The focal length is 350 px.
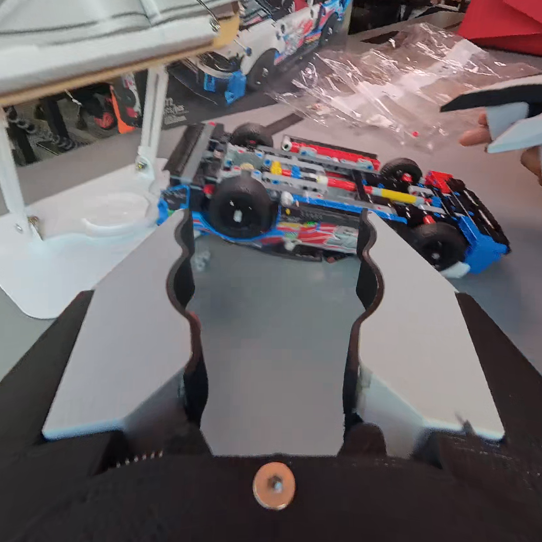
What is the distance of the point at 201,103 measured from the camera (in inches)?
20.81

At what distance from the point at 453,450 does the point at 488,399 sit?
0.014 meters

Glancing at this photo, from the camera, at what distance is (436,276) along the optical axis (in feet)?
0.317

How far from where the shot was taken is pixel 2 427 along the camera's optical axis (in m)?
0.064

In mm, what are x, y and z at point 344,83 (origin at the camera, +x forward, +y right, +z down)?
(553, 121, -310)

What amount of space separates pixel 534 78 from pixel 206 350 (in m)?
0.367

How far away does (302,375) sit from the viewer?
0.235 m

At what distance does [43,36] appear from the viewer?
193 mm

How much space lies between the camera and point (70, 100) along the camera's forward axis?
93.98 inches

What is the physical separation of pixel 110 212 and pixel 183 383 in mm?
315

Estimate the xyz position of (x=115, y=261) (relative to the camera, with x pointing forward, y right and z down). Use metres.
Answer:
(0.305, -0.133, -0.010)

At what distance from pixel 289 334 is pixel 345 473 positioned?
8.03 inches

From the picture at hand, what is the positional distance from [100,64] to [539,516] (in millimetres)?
278

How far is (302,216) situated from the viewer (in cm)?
25.4

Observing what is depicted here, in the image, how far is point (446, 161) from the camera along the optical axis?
45.8 centimetres

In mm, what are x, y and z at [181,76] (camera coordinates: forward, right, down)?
(485, -126, -280)

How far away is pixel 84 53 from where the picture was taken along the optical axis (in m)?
0.200
